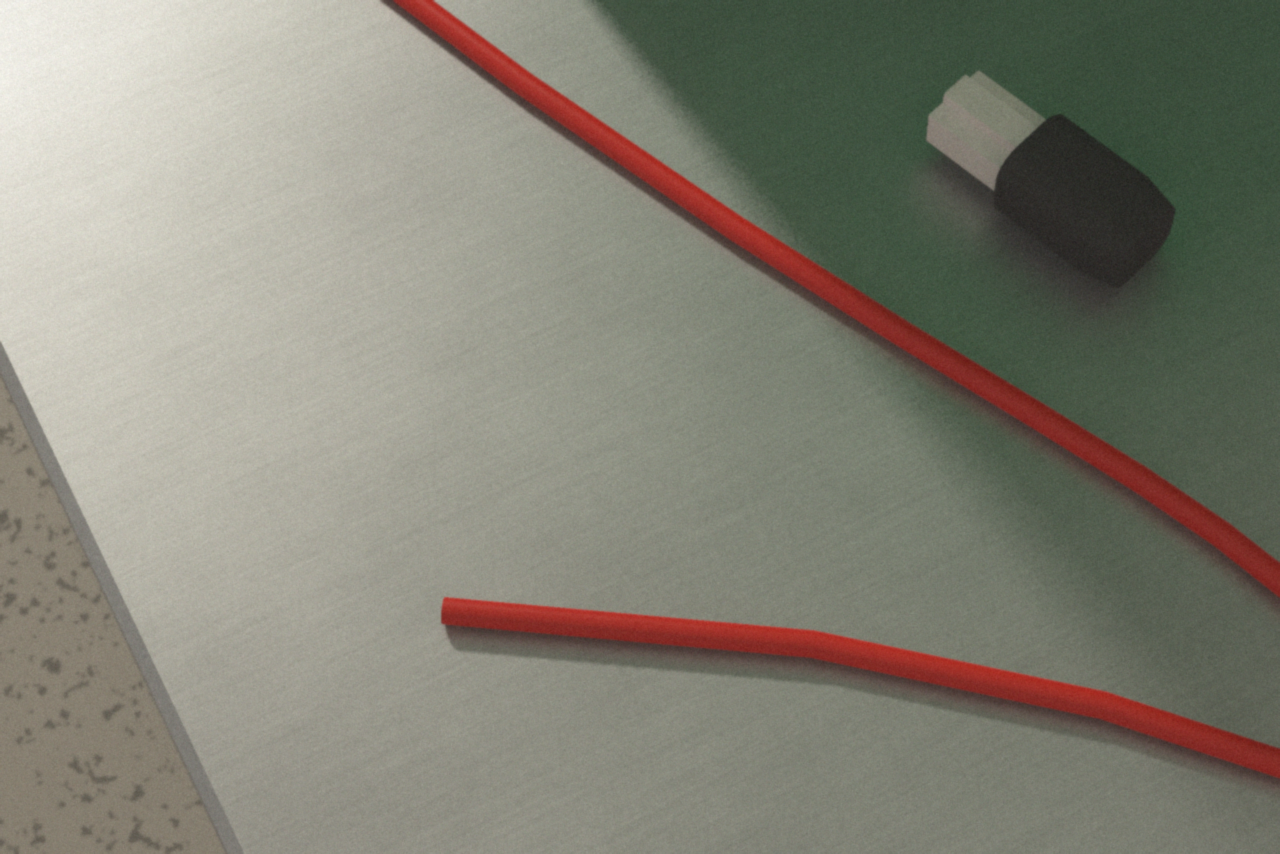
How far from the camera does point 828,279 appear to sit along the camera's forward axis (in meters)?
0.435

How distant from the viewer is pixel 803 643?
406mm

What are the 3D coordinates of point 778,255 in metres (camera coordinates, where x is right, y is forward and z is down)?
(0.021, 0.437, -0.026)

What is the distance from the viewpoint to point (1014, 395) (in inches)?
16.69

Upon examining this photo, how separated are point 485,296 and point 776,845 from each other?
9.9 centimetres

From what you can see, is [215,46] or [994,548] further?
[215,46]

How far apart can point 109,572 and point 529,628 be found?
0.205 ft

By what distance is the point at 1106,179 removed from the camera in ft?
1.409

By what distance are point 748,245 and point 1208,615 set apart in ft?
0.293

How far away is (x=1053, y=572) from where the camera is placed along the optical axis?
1.359ft

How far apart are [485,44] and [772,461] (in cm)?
8.6

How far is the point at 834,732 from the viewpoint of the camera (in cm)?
40.3

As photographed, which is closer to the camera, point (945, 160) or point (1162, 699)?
point (1162, 699)

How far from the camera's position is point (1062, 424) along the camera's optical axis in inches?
16.59

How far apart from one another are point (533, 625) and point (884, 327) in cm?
7.1

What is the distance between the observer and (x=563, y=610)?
409mm

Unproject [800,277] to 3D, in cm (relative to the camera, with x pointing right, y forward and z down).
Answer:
(2.4, 43.6, -2.3)

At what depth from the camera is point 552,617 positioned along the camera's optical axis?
40.9cm

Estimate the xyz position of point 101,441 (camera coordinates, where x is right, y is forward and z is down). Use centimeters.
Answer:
(-8.0, 42.9, 0.2)

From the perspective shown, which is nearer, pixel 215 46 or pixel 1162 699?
pixel 1162 699

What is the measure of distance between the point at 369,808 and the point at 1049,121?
145 mm
